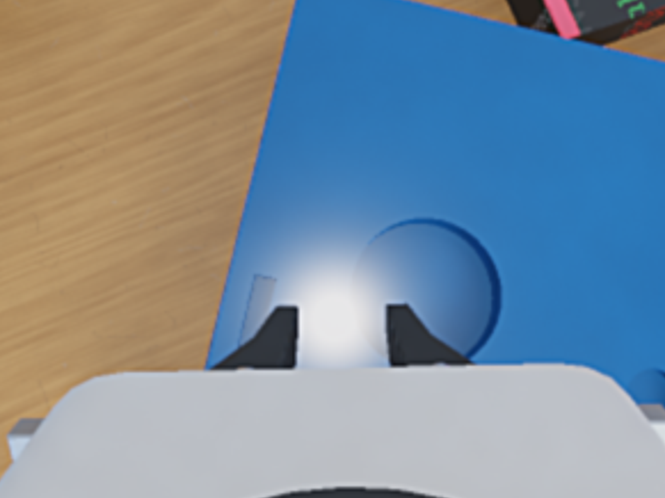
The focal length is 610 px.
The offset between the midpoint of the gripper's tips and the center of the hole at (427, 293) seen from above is 1.2 inches.
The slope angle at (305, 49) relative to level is 0 deg.
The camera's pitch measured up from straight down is 8 deg.
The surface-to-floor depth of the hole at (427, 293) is 0.4 inches.
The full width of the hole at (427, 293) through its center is 1.9 inches.
